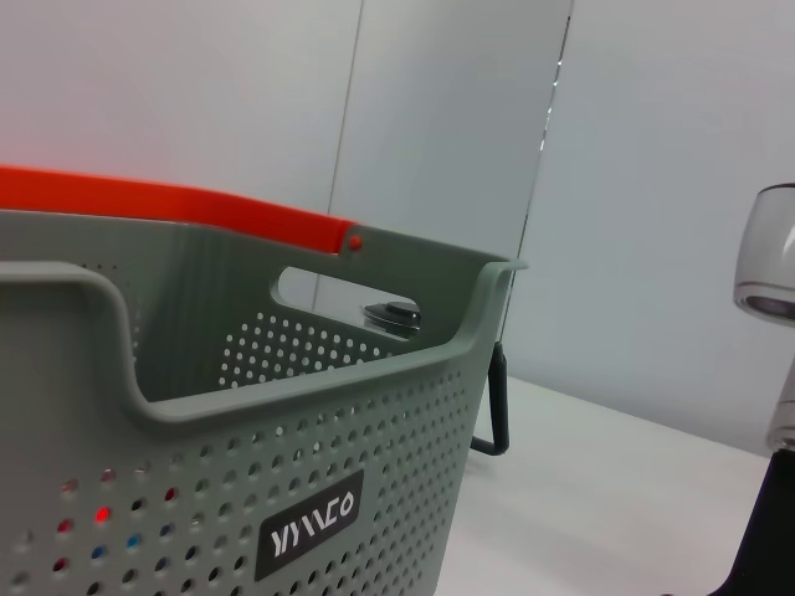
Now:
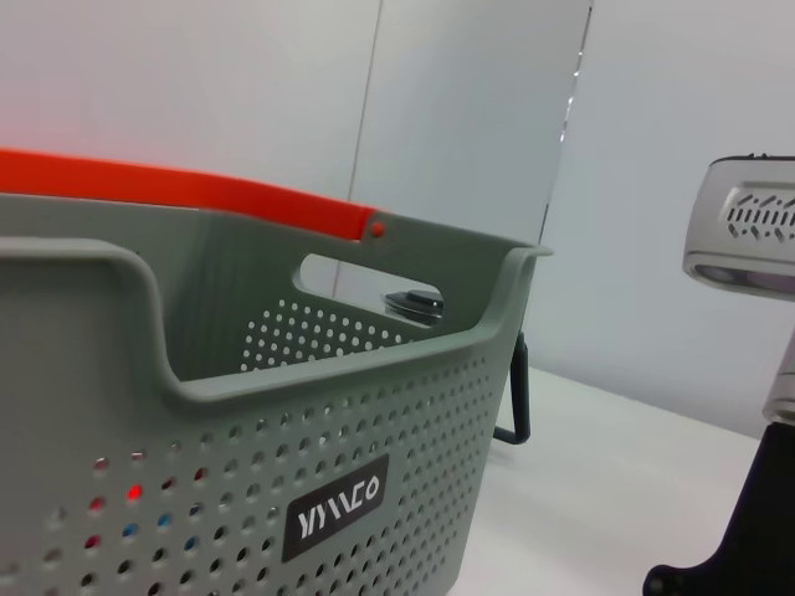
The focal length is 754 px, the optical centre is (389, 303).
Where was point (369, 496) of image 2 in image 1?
[344, 512]
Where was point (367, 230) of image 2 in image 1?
[345, 243]
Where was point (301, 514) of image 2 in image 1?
[274, 532]
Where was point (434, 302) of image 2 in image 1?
[413, 314]
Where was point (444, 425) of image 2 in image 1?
[419, 439]
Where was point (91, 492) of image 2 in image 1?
[59, 514]
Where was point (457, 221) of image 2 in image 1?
[437, 233]
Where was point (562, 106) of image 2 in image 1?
[540, 115]
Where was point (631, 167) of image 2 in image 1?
[609, 178]
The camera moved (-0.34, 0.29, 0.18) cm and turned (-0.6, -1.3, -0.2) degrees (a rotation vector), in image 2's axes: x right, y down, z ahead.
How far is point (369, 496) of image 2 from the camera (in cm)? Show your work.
Match in image 1: (344, 512)
Lens distortion: small
Corrected for the turn = (344, 512) rotated by (0.6, 1.3, 0.2) degrees = (361, 503)
Shift in x = 361 - 369 = -8 px, too small to triangulate
Estimated depth: about 28.1 cm
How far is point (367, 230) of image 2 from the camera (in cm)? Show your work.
Match in image 1: (345, 243)
Lens distortion: small
Corrected for the turn = (345, 243) rotated by (0.6, 1.3, 0.2) degrees = (362, 235)
Shift in x = 362 - 367 = -5 px, too small to triangulate
Estimated depth: about 47.1 cm
